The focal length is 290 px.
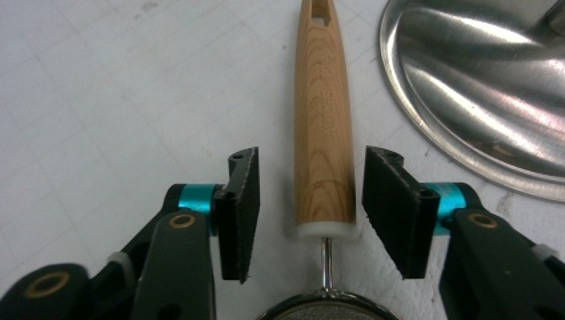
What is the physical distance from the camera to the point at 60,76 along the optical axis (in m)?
0.145

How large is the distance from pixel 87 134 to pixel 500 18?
19.5 centimetres

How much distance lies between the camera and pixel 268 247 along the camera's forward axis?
0.107 meters

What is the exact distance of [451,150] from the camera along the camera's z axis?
4.62 inches

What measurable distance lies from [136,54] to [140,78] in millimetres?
16

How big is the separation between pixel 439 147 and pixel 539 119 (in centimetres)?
4.2

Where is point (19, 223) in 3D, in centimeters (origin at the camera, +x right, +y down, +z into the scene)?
(-10.6, 2.6, 11.6)

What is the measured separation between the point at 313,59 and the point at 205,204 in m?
0.079

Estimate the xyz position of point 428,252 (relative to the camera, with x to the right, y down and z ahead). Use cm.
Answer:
(3.5, 2.2, 6.9)

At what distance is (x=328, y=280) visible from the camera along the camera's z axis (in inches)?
3.64

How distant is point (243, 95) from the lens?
0.135 metres

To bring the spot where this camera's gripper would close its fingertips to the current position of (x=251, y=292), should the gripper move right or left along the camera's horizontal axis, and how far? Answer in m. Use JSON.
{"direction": "left", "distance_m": 0.020}

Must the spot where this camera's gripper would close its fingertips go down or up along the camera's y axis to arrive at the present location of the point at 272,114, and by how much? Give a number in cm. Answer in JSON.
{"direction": "up", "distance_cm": 2.7}

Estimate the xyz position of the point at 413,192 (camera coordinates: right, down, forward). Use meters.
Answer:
(0.031, 0.008, 0.067)

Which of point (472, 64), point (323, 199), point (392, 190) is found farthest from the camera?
point (472, 64)

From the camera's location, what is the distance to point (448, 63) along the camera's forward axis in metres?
0.130

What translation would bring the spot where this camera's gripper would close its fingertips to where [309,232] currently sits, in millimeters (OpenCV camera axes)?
(0, 17, -17)

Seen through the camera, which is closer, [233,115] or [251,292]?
[251,292]

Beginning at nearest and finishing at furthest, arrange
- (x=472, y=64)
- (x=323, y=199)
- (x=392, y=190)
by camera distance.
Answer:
(x=392, y=190), (x=323, y=199), (x=472, y=64)

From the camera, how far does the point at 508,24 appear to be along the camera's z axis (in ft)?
0.422

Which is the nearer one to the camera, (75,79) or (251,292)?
(251,292)

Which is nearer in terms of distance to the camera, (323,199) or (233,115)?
(323,199)

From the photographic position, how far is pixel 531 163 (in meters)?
0.113

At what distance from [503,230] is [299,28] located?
0.115 meters

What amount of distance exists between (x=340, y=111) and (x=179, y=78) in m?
0.081

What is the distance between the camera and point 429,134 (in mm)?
120

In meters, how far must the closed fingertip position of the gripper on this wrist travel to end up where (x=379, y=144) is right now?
0.036
